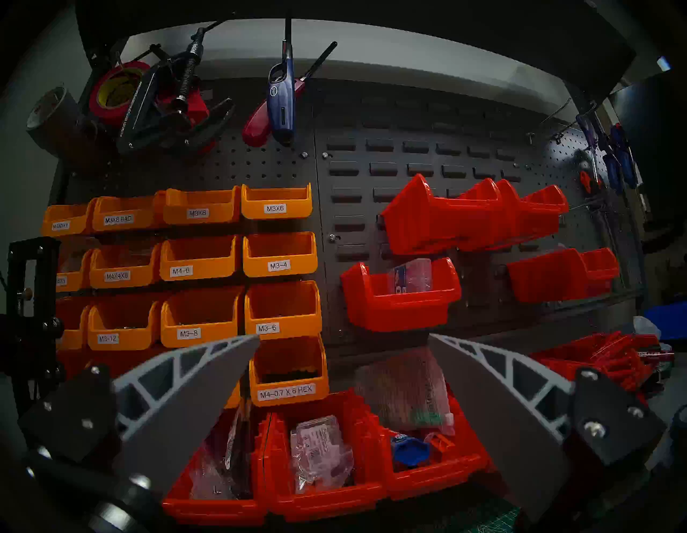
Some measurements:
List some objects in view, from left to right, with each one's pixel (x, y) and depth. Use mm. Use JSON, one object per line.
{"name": "orange plastic bin", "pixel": [112, 266], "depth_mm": 312}
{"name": "orange plastic bin", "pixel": [131, 321], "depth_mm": 332}
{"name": "red plastic bin", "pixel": [178, 504], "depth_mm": 168}
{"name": "orange plastic bin", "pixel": [180, 207], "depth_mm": 314}
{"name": "orange plastic bin", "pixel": [190, 317], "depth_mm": 340}
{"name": "orange plastic bin", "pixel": [199, 257], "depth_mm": 353}
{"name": "clear plastic bag", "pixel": [208, 483], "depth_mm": 214}
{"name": "orange plastic bin", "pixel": [276, 357], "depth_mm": 354}
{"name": "orange plastic bin", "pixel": [278, 310], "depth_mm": 391}
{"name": "clear plastic bag", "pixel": [321, 460], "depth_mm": 266}
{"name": "red plastic bin", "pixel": [360, 430], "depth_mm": 254}
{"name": "red plastic bin", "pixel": [370, 306], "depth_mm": 249}
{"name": "blue plastic part", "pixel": [406, 450], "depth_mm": 239}
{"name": "clear plastic bag", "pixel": [407, 391], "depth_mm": 301}
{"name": "red plastic bin", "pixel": [417, 222], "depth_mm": 324}
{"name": "red plastic bin", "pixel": [457, 457], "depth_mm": 228}
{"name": "red plastic bin", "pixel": [536, 215], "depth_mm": 312}
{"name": "red plastic bin", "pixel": [566, 274], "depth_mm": 343}

